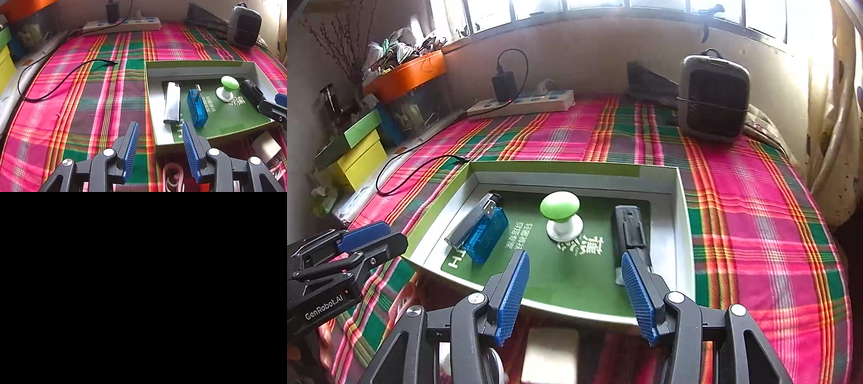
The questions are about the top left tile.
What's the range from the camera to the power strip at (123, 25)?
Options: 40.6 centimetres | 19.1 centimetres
40.6 centimetres
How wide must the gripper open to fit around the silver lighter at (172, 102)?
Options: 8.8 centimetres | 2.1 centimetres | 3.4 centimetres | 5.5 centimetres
2.1 centimetres
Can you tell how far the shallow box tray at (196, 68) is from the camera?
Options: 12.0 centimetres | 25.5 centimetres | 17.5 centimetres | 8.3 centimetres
25.5 centimetres
